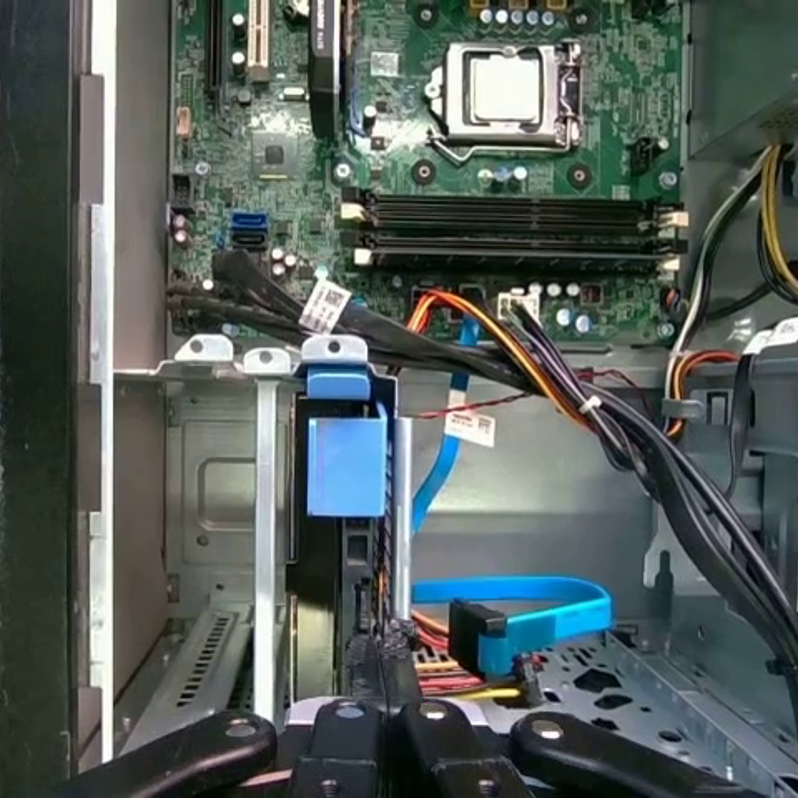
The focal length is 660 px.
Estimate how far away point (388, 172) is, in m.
0.311
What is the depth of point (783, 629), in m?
0.205
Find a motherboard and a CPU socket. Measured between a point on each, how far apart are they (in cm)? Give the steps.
Motherboard: pixel (393, 148), depth ~ 31.1 cm
CPU socket: pixel (499, 95), depth ~ 30.7 cm
Offset in the image plane ~ 5.5 cm
Depth offset = 31.1 - 30.7 = 0.4 cm
Distance = sqrt(offset in the image plane**2 + depth offset**2) = sqrt(5.5**2 + 0.4**2) = 5.5 cm
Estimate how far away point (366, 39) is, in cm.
31.1
